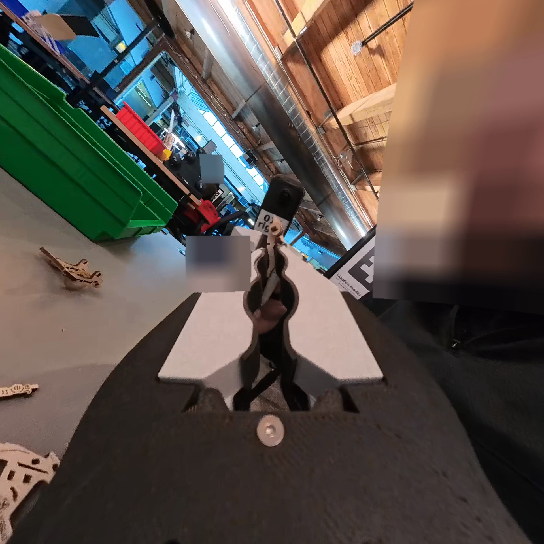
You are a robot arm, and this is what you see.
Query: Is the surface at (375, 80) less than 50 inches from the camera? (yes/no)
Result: No
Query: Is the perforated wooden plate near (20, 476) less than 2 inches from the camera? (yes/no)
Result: No
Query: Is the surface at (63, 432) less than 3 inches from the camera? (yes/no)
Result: No
